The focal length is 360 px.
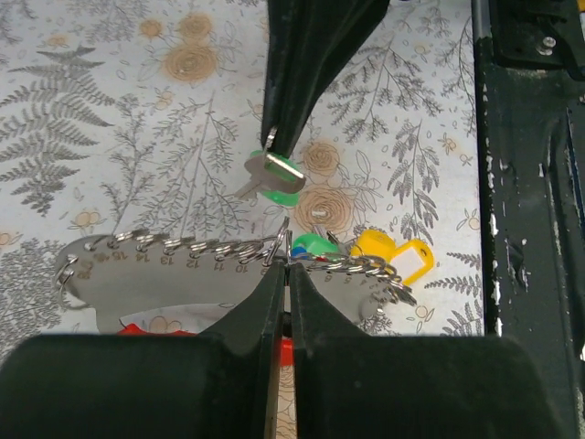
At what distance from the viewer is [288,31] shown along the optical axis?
0.107 meters

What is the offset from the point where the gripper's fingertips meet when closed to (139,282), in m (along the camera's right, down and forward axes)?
(-0.061, 0.006, -0.001)

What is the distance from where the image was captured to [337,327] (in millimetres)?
82

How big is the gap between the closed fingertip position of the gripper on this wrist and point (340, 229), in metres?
0.097

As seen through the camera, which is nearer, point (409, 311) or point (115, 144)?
point (409, 311)

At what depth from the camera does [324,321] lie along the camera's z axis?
86 mm

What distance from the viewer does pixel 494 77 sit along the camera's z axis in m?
0.286

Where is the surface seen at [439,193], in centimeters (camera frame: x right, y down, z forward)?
(10.1, -2.1, 24.8)

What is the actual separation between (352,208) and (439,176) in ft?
0.225

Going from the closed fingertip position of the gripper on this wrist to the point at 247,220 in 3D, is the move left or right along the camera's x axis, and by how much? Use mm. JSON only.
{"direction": "left", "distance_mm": 28}

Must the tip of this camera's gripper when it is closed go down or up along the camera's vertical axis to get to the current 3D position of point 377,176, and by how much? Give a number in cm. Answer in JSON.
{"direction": "up", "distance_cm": 5.2}

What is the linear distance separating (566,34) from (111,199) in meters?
0.380

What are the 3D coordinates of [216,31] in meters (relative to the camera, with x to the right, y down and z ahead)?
(-0.069, -0.168, 0.308)

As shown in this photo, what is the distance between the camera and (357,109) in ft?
0.905

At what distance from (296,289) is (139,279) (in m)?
0.075

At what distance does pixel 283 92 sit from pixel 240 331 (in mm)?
79

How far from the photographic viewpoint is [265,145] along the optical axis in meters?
0.131

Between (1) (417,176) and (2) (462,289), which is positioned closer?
(2) (462,289)

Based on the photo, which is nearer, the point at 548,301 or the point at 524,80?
the point at 548,301

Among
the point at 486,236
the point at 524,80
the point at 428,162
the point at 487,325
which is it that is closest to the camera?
the point at 487,325

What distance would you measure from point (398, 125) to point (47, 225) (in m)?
0.261

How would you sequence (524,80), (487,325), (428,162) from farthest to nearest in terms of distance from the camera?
(524,80), (428,162), (487,325)

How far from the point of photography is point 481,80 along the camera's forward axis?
28.6cm

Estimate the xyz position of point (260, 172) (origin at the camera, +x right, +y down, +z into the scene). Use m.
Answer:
(-0.013, -0.020, 0.138)

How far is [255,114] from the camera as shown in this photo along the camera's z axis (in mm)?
274

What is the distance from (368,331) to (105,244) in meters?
0.152

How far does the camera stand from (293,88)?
0.382 feet
